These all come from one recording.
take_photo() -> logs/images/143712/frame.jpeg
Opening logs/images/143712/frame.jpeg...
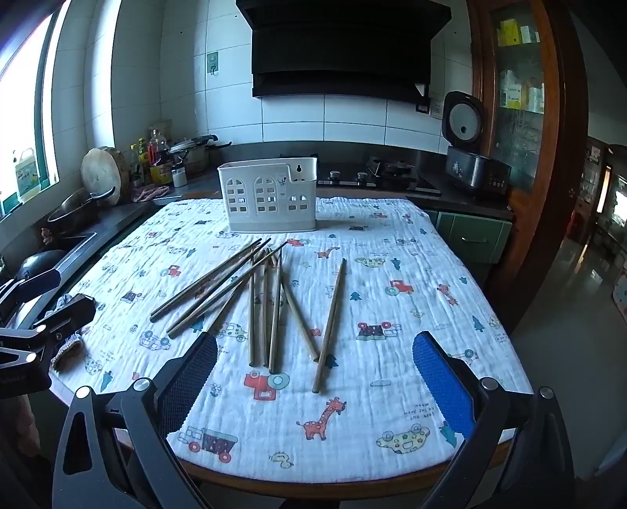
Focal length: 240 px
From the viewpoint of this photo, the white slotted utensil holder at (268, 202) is 45.9 cm away.
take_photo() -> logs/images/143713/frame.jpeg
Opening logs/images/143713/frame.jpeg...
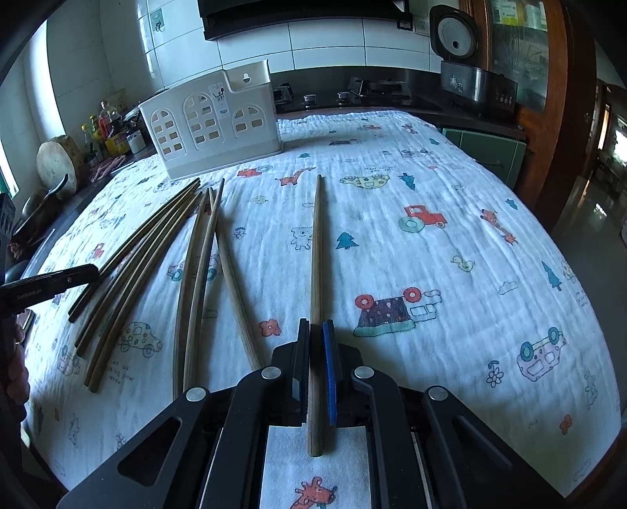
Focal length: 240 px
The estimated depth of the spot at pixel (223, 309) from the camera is 14.8 cm.
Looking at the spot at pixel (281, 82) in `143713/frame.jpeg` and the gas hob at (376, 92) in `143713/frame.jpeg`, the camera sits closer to the gas hob at (376, 92) in `143713/frame.jpeg`.
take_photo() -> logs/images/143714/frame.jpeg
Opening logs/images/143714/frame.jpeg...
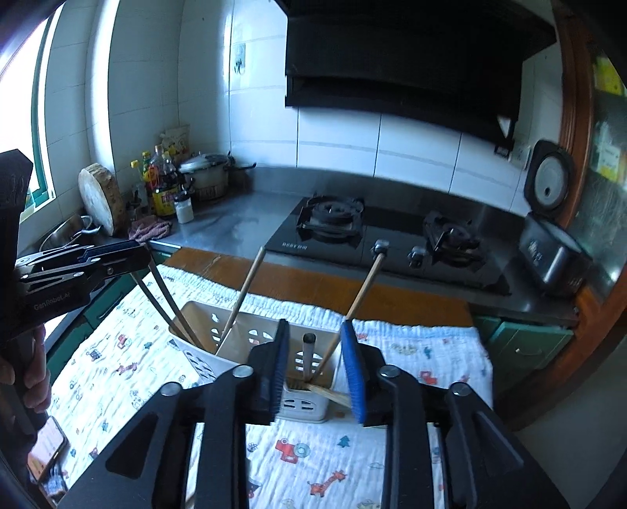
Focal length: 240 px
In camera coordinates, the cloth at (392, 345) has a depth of 40.0 cm.
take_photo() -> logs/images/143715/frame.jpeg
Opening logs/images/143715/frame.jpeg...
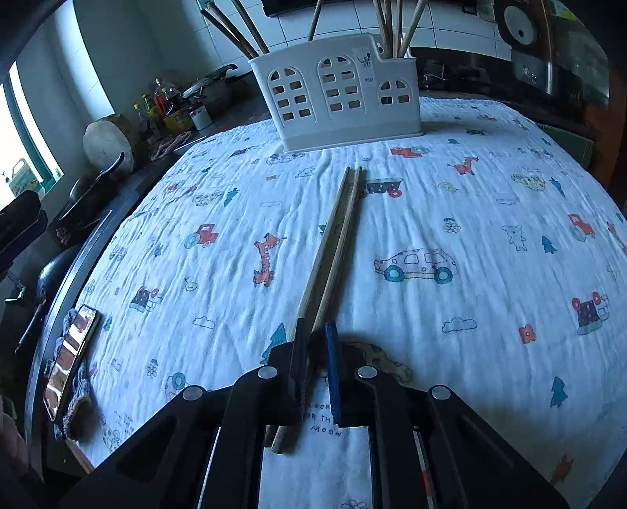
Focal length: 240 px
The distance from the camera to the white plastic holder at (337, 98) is 23.3 cm.
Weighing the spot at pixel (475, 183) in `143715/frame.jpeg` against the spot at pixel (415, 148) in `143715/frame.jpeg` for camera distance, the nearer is the spot at pixel (475, 183) in `143715/frame.jpeg`.
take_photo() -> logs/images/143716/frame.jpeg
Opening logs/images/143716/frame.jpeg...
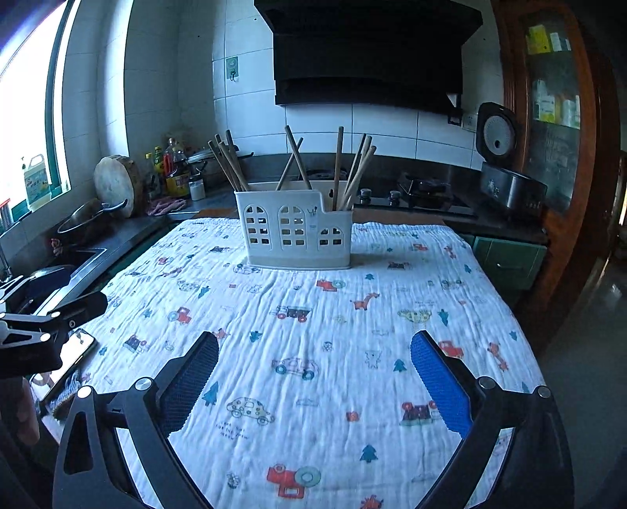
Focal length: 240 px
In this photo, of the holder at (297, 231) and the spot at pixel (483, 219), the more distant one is the spot at pixel (483, 219).
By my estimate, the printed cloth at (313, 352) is 27.5 cm from the camera.
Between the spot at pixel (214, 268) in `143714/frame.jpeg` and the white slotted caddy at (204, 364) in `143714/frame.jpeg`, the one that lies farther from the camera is the spot at pixel (214, 268) in `143714/frame.jpeg`.
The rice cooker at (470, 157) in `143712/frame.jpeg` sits 78.9 cm from the camera.
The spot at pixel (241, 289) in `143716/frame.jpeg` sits 38.1 cm from the camera.
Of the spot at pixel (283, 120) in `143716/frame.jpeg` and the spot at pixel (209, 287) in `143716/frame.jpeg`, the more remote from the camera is the spot at pixel (283, 120) in `143716/frame.jpeg`.
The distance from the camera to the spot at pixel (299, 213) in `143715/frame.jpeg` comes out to 20.7 cm.
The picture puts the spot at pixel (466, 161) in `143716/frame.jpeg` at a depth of 100.8 cm.
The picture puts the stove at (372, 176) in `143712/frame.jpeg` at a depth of 97.7 cm.
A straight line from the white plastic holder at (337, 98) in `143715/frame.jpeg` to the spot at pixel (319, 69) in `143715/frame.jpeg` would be 4.3 cm long.
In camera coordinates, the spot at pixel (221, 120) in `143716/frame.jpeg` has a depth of 108.0 cm.
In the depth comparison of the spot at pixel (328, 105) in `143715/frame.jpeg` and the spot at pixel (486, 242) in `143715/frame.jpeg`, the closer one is the spot at pixel (486, 242) in `143715/frame.jpeg`.
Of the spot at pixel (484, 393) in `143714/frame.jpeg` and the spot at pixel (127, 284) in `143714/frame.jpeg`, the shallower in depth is the spot at pixel (484, 393) in `143714/frame.jpeg`.
